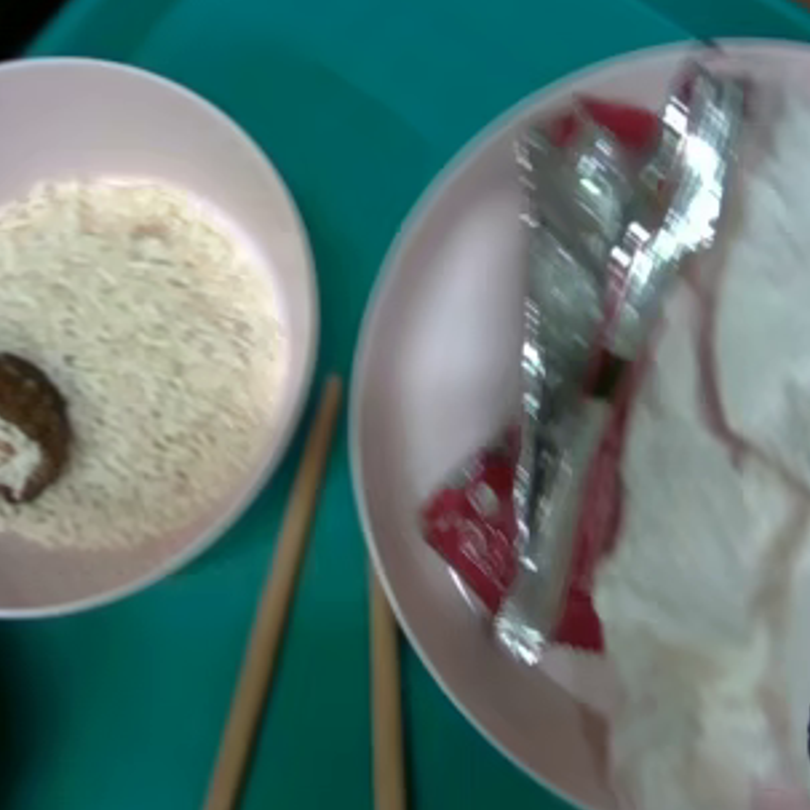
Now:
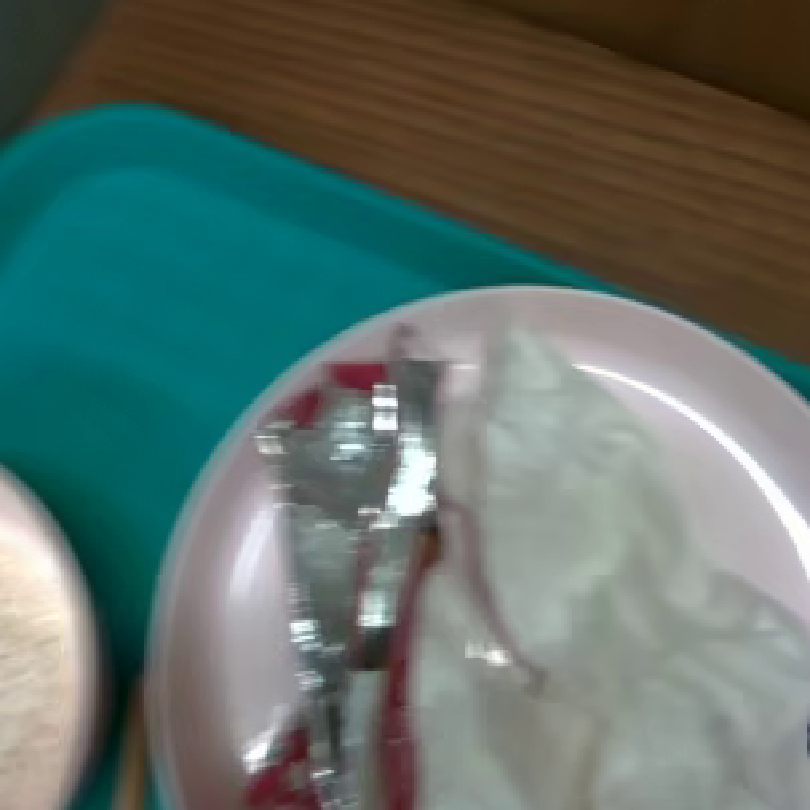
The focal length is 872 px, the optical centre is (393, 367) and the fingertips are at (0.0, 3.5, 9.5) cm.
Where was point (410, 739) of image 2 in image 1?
[616, 479]
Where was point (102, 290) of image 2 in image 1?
out of view
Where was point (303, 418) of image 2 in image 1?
[557, 140]
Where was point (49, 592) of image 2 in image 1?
[249, 280]
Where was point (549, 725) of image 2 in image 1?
[748, 499]
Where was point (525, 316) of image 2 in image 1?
[800, 84]
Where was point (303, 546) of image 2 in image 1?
[535, 272]
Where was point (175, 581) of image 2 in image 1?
[383, 292]
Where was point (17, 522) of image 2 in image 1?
[236, 196]
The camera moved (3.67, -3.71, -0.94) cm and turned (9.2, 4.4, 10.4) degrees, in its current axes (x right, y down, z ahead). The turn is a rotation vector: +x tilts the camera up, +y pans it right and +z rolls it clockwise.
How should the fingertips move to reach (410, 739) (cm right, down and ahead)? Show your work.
Same point in image 1: (616, 479)
Lens distortion: small
Without the rotation = (616, 479) rotated by (-9.2, -4.4, -10.4) degrees = (581, 584)
Shift in x = 581 − 410 = 171 px
Pixels from centre = 581 − 393 = 188 px
Depth = (focal length × move right − pixels from centre × move ahead) / shift = (872 × 3.67 − 188 × (-0.94)) / 171 = (3200.24 − (-176.72)) / 171 = 3376.96 / 171 = 19.7 cm
Right of the camera = (x − centre x) × depth / focal length = (410 − 393) × 19.7 / 872 = 0.4 cm
Down from the camera = (y − centre y) × depth / focal length = (739 − 367) × 19.7 / 872 = 8.4 cm
From the fingertips = (right, down, depth) − fingertips = (0.4, 8.4, 19.7) − (0.0, 3.5, 9.5) = (0.4, 4.9, 10.2) cm
If I closed now, would that point be between the fingertips? no
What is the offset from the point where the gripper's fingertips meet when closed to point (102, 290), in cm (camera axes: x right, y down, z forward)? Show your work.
Same point in image 1: out of view, so can't triangulate
Depth ≈ 26.4 cm
Right of the camera = (x − centre x) × depth / focal length = (102 − 393) × 26.4 / 872 = -8.8 cm
Down from the camera = (y − centre y) × depth / focal length = (290 − 367) × 26.4 / 872 = -2.3 cm
From the fingertips = (right, down, depth) − fingertips = (-8.8, -2.3, 26.4) − (0.0, 3.5, 9.5) = (-8.8, -5.8, 16.9) cm
If I closed now, would that point be between the fingertips? no
